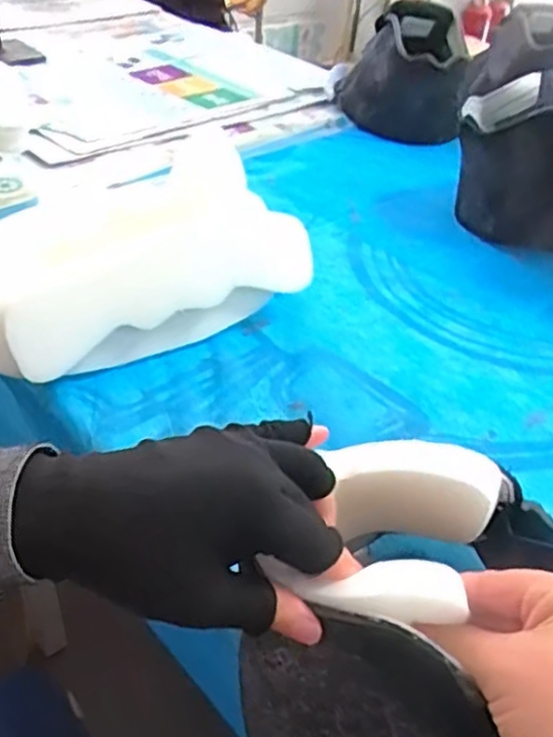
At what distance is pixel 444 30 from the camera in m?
1.092

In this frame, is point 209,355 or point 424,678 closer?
point 424,678

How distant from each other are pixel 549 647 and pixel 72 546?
0.188 metres

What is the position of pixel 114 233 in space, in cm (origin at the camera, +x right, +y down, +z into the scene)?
(-13.1, -10.8, 57.7)

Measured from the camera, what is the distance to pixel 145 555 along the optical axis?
29.0 centimetres

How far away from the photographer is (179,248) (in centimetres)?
60.4

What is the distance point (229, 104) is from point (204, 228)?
0.596 metres

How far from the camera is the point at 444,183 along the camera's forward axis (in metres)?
0.997

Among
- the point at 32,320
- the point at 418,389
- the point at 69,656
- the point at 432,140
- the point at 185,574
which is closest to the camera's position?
the point at 185,574

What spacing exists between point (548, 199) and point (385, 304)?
0.783 ft

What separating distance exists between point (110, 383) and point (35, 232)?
0.435 feet

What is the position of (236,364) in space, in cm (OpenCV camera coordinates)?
(-3.5, -0.3, 62.3)

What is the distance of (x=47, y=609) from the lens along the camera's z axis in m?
1.096

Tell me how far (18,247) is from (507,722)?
0.477 m

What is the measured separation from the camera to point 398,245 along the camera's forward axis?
824mm

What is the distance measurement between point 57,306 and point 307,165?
0.519 metres

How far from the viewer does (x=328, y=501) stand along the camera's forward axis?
33.5cm

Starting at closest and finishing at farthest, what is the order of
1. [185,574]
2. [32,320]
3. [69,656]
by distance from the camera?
1. [185,574]
2. [32,320]
3. [69,656]

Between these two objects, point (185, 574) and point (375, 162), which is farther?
point (375, 162)

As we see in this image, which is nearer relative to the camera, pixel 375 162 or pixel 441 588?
pixel 441 588

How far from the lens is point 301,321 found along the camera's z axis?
0.683 m

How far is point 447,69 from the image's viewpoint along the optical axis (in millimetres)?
1003

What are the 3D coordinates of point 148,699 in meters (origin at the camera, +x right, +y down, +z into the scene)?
(-0.250, 0.649, 1.354)
